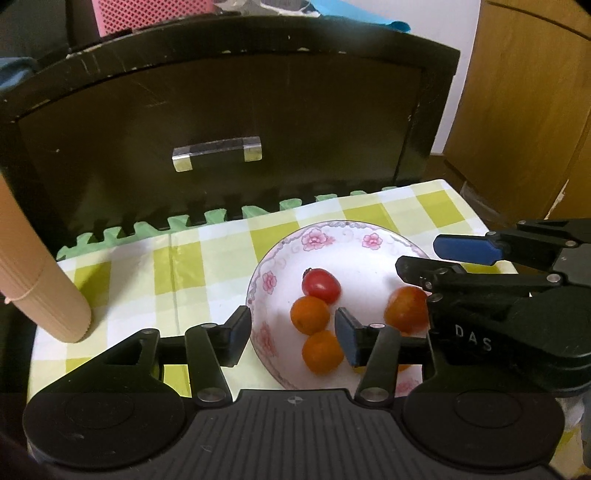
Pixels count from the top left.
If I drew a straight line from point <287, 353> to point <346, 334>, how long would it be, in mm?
103
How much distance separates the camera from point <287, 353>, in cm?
21.2
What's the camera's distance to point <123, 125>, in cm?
21.4
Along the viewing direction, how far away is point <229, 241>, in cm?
29.7
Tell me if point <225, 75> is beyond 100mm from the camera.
Yep
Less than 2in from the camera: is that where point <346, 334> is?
Nope
